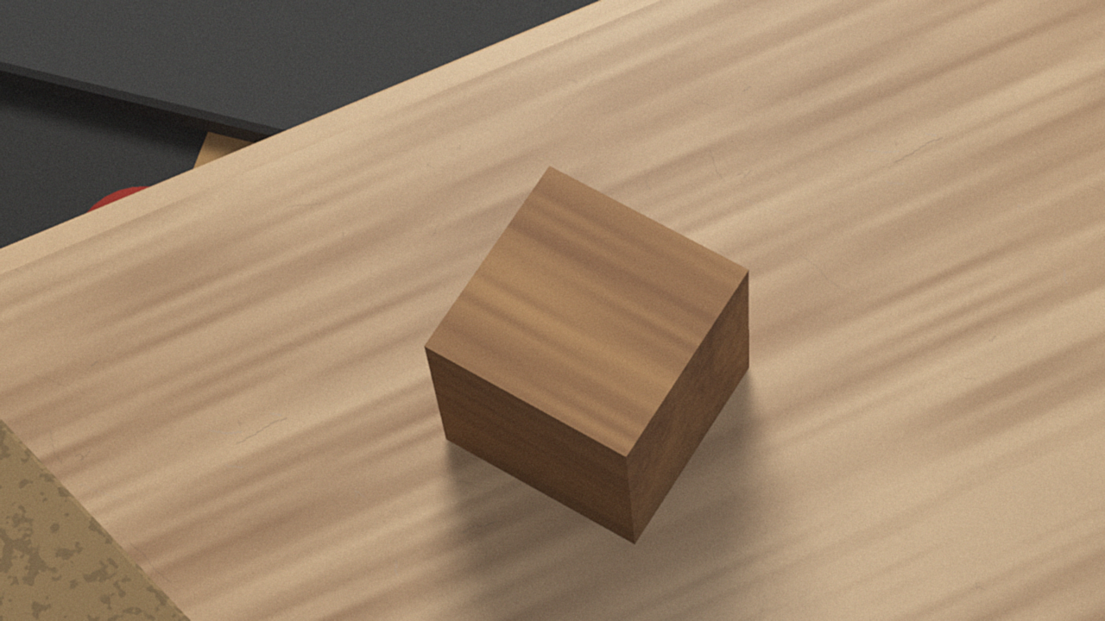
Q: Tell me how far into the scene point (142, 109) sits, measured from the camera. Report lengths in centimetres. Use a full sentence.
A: Point (142, 109) lies at roughly 93.1 cm from the camera.
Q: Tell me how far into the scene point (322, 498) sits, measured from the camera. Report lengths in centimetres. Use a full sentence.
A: Point (322, 498) lies at roughly 54.3 cm from the camera.
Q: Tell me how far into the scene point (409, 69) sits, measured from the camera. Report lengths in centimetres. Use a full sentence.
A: Point (409, 69) lies at roughly 92.6 cm from the camera.
